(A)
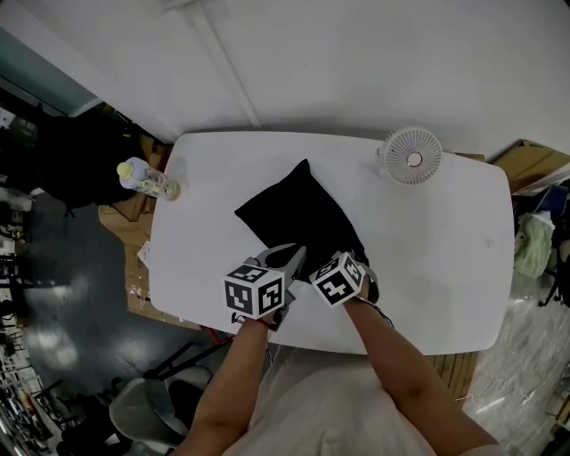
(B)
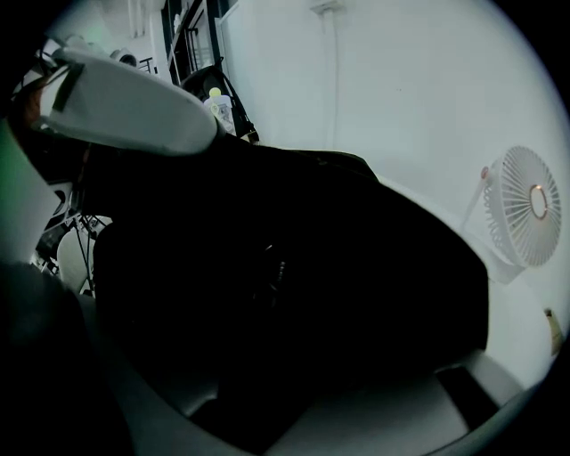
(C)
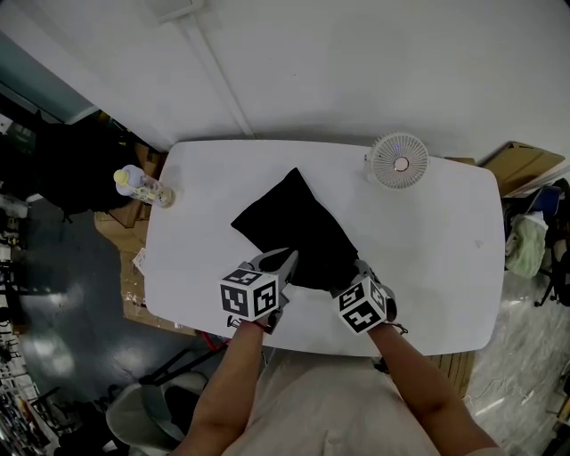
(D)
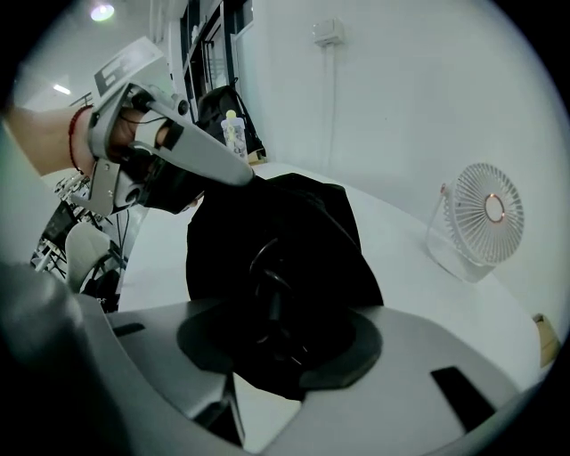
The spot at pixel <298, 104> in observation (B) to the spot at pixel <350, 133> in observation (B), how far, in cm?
Roughly 21.1 centimeters

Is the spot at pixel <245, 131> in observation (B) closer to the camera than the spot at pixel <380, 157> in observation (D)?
No

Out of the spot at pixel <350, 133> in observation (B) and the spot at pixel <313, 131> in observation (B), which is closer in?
The spot at pixel <350, 133> in observation (B)

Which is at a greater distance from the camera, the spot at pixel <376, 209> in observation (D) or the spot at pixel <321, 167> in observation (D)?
The spot at pixel <321, 167> in observation (D)

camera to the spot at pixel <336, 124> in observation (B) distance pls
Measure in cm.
Roughly 33.9 centimeters

